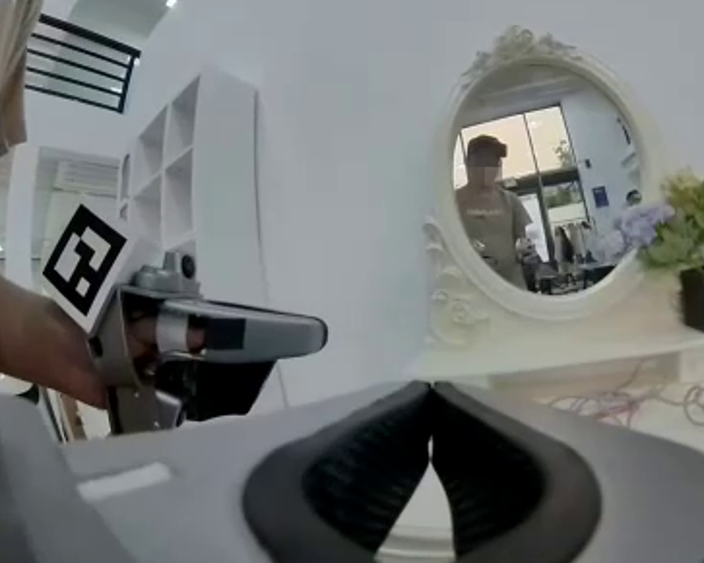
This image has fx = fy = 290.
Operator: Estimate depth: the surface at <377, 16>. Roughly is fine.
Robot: 770 mm
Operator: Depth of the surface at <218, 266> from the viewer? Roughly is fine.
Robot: 1014 mm
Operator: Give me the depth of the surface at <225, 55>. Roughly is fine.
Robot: 1310 mm
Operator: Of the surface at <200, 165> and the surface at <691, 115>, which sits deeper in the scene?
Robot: the surface at <200, 165>
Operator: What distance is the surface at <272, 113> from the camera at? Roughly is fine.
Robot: 1087 mm
